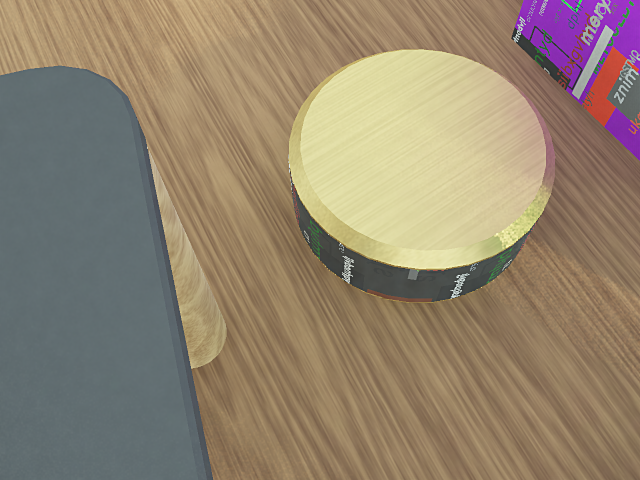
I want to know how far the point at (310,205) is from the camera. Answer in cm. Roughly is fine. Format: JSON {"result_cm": 20}
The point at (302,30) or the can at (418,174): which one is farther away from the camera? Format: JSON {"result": "point at (302,30)"}
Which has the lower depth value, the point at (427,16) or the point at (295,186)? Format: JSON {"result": "point at (295,186)"}
